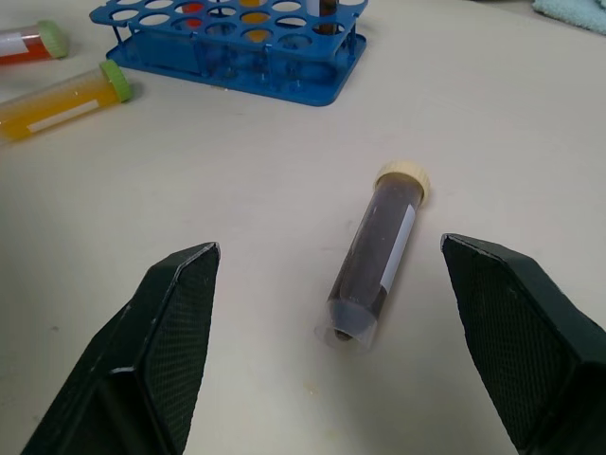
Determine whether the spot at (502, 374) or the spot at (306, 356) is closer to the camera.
The spot at (502, 374).
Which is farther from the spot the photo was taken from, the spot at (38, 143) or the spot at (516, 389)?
The spot at (38, 143).
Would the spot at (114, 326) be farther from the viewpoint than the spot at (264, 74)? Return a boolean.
False
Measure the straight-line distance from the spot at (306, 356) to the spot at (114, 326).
Around 14.0 cm.
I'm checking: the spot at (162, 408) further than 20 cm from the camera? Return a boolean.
False
